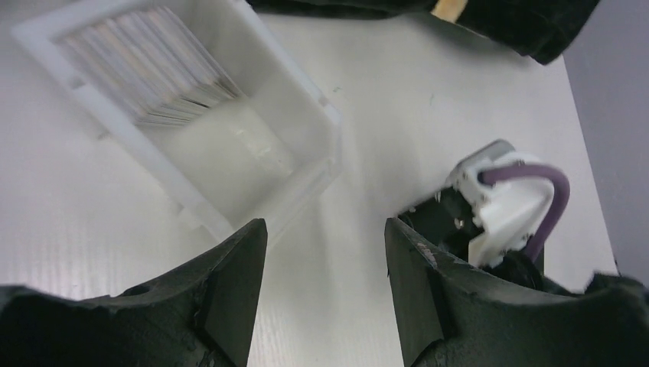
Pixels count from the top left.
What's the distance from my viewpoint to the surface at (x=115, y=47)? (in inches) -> approximately 7.0 inches
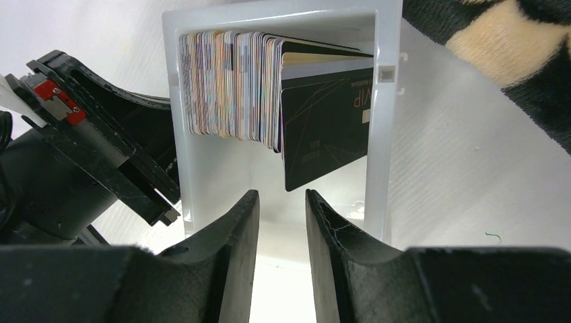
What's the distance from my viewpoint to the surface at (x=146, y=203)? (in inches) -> approximately 6.3 inches
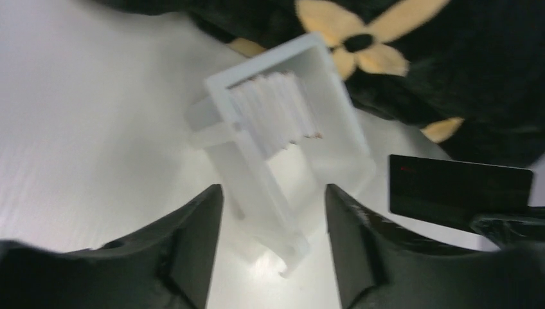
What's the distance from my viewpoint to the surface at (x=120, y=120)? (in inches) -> approximately 8.1 inches
